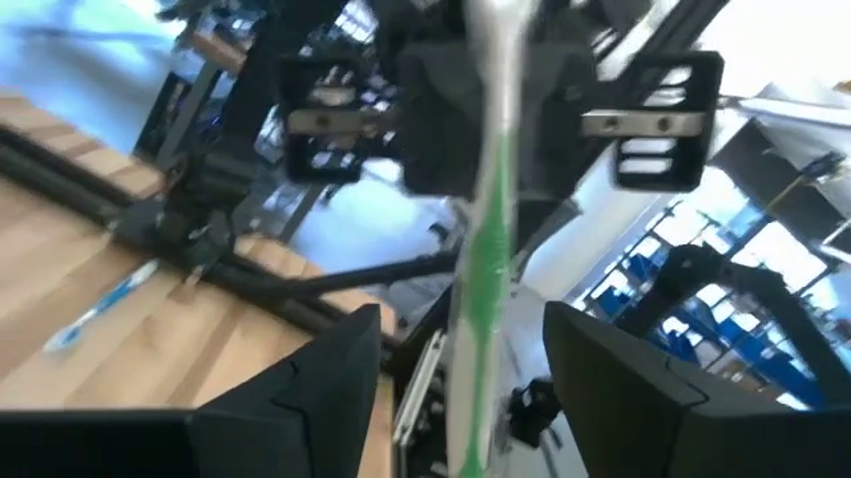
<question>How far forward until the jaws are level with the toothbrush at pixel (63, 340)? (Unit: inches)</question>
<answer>About 8.8 inches, forward only.</answer>
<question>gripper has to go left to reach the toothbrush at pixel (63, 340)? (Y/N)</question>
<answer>Y</answer>
